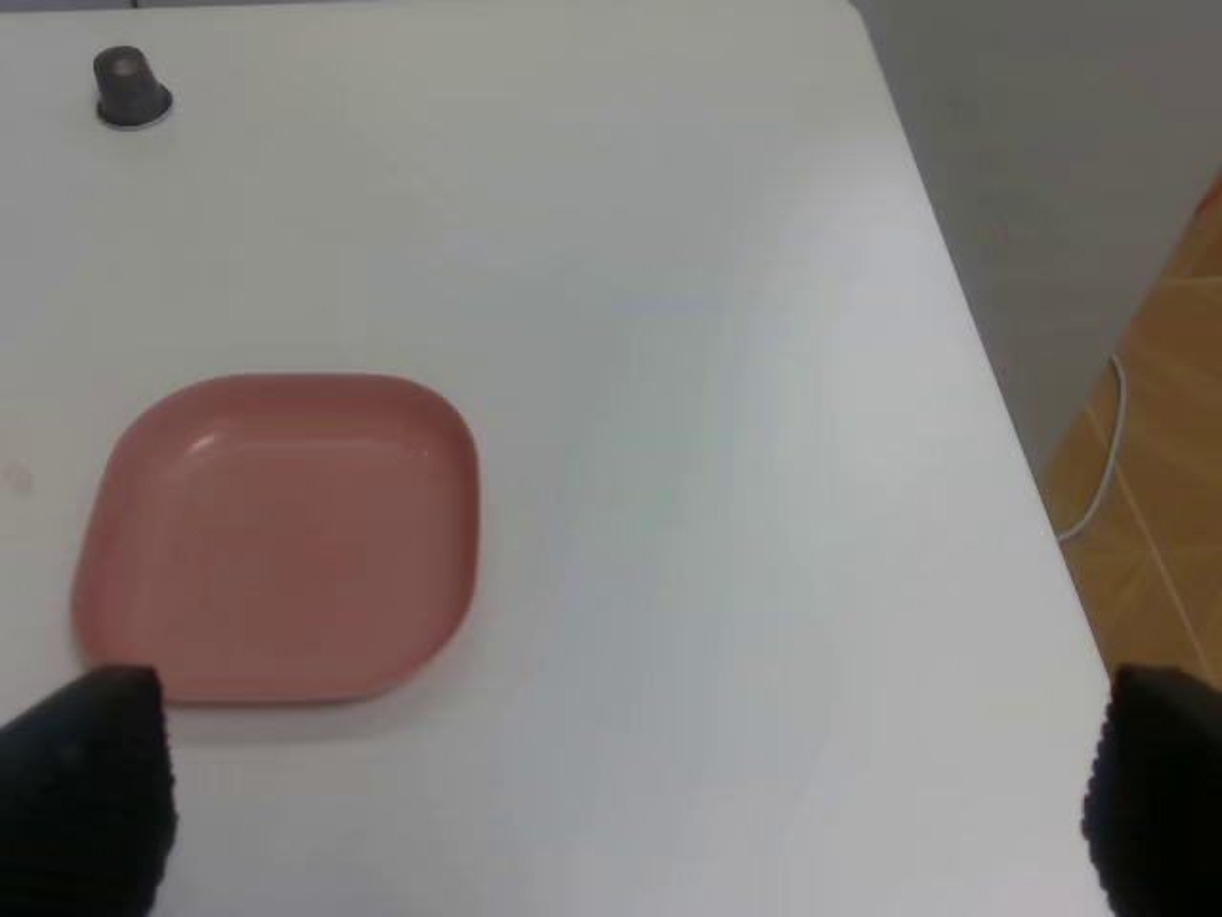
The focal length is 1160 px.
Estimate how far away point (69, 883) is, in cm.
9.9
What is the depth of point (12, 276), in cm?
49.6
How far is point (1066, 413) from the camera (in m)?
1.18
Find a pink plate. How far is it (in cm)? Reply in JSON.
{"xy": [281, 539], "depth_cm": 42.4}
